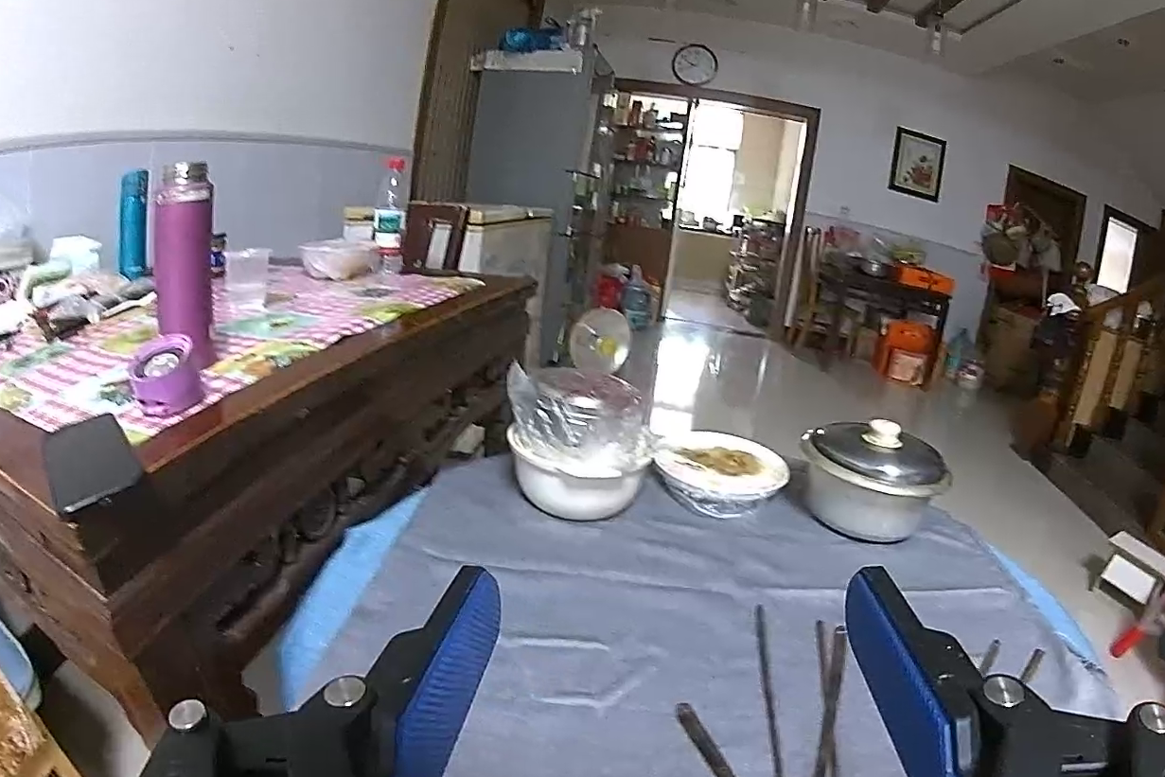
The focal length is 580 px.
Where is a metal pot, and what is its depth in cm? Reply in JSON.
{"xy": [871, 481], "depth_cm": 70.5}
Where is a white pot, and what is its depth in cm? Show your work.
Position in the image: (576, 498)
Endpoints: (514, 467), (636, 494)
Apparent span = √((636 − 514)² + (494 − 467)²) = 125 px
Actual span ≈ 15.3 cm
Depth = focal length × actual span / apparent span = 580 × 15.3 / 125 = 71.0 cm
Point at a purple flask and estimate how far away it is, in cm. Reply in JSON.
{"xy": [193, 284], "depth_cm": 39.4}
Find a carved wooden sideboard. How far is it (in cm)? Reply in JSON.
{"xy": [314, 433], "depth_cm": 48.0}
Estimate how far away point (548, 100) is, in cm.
273.4
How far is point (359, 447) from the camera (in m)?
0.570
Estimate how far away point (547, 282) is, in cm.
290.4
